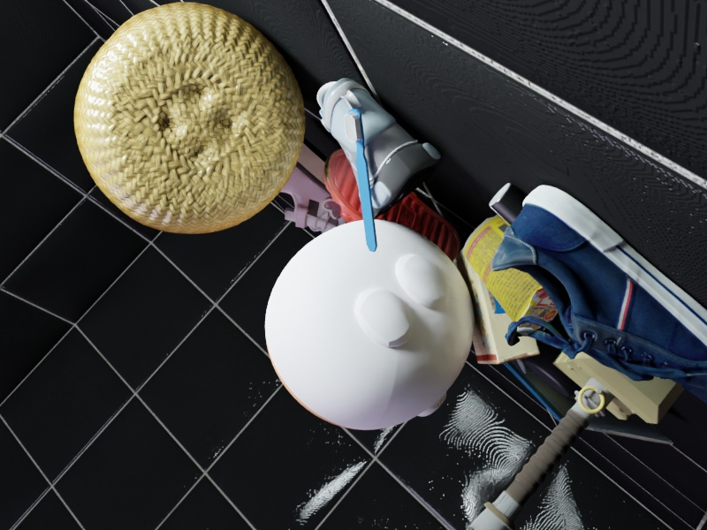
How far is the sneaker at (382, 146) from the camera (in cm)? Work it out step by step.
Edges: (341, 78), (409, 191)
Real size across the view ≈ 16.0 cm
Size in pixels = √((409 - 341)² + (191 - 78)²) = 132 px
Focal length ≈ 810 px
Distance from the camera = focal length · real size / size in pixels = 810 · 16.0 / 132 = 98.2 cm
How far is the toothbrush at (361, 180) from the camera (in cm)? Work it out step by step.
Edges: (353, 108), (371, 252)
Real size across the view ≈ 15.7 cm
Size in pixels = √((371 - 353)² + (252 - 108)²) = 145 px
Distance from the camera = focal length · real size / size in pixels = 810 · 15.7 / 145 = 87.7 cm
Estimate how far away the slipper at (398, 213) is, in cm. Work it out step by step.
Edges: (325, 176), (460, 252)
Real size across the view ≈ 22.1 cm
Size in pixels = √((460 - 325)² + (252 - 176)²) = 155 px
Distance from the camera = focal length · real size / size in pixels = 810 · 22.1 / 155 = 115.5 cm
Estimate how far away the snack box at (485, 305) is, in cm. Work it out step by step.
Edges: (464, 257), (490, 364)
Real size across the view ≈ 14.4 cm
Size in pixels = √((490 - 464)² + (364 - 257)²) = 110 px
Distance from the camera = focal length · real size / size in pixels = 810 · 14.4 / 110 = 106.0 cm
